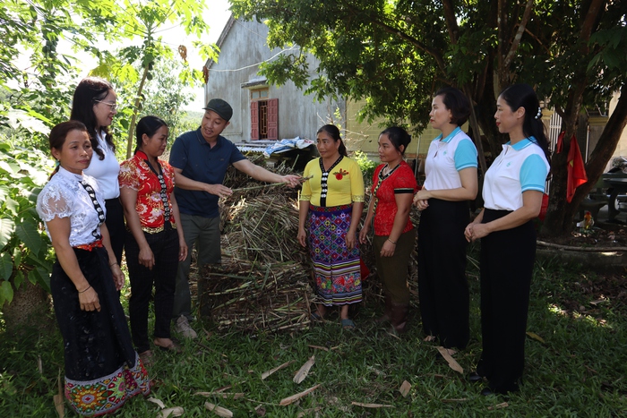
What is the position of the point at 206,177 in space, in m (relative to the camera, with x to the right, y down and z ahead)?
(-0.91, -0.27, 3.79)

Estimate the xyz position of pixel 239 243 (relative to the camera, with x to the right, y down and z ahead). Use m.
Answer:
(-0.70, 0.33, 4.21)

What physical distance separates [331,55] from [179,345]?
5130 millimetres

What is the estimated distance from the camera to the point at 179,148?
12.1 feet

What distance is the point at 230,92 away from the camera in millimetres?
18641

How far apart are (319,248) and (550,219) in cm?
425

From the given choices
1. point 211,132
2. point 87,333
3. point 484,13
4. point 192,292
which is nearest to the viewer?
point 87,333

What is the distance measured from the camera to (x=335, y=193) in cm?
385

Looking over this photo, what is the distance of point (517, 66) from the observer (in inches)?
214

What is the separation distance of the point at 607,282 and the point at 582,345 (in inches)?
81.3

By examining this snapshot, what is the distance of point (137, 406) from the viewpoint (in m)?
2.82

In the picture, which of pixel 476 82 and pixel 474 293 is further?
pixel 476 82

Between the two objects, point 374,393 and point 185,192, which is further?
point 185,192

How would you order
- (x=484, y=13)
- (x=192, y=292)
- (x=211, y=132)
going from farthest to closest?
(x=484, y=13)
(x=192, y=292)
(x=211, y=132)

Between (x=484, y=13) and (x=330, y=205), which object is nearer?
(x=330, y=205)

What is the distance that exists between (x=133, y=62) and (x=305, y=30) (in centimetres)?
247

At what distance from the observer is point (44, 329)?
3.73 metres

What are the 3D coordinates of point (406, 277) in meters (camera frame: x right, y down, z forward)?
(0.81, 0.60, 3.88)

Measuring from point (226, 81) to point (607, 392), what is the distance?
18036 mm

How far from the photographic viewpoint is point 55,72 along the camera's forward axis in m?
5.11

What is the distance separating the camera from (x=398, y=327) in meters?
3.91

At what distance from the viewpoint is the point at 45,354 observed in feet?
11.0

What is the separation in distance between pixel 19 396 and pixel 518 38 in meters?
5.51
